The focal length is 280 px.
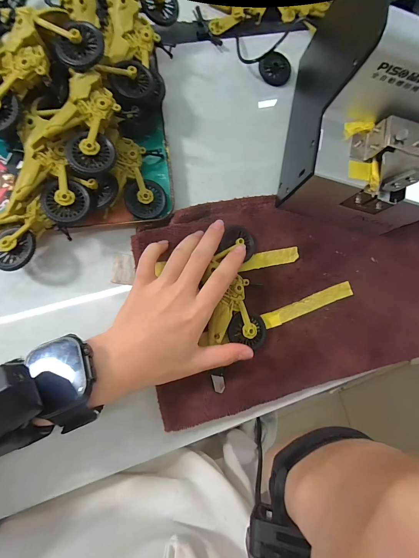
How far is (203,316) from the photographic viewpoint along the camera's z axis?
0.766ft

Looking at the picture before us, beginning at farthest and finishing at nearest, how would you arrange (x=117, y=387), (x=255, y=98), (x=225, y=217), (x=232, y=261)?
1. (x=255, y=98)
2. (x=225, y=217)
3. (x=232, y=261)
4. (x=117, y=387)

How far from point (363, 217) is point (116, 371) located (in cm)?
26.6

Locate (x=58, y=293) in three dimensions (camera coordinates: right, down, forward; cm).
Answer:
(-14.1, 1.3, 26.6)

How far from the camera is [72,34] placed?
21.9cm

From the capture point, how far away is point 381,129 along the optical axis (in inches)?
8.77

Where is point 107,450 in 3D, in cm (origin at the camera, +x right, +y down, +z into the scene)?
(-9.2, 15.3, 25.4)

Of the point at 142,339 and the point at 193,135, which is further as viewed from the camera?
the point at 193,135

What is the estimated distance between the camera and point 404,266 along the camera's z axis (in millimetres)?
311

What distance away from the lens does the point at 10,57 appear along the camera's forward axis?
218 mm

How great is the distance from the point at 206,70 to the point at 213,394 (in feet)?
1.111

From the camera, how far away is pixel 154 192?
274mm

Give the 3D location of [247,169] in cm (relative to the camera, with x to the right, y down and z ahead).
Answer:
(4.1, -11.9, 30.7)

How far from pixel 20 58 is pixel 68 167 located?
3.29 inches

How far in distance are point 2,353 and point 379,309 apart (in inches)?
14.52

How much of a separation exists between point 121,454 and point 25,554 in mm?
89

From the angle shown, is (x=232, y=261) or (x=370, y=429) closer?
(x=232, y=261)

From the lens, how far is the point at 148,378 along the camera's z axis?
0.730 feet

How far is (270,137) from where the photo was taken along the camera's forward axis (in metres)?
0.310

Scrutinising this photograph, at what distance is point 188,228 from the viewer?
0.272 m

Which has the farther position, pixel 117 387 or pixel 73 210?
pixel 73 210

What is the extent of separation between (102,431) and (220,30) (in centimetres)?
43.3

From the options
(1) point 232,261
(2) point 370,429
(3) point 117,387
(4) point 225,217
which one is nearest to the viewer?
(3) point 117,387
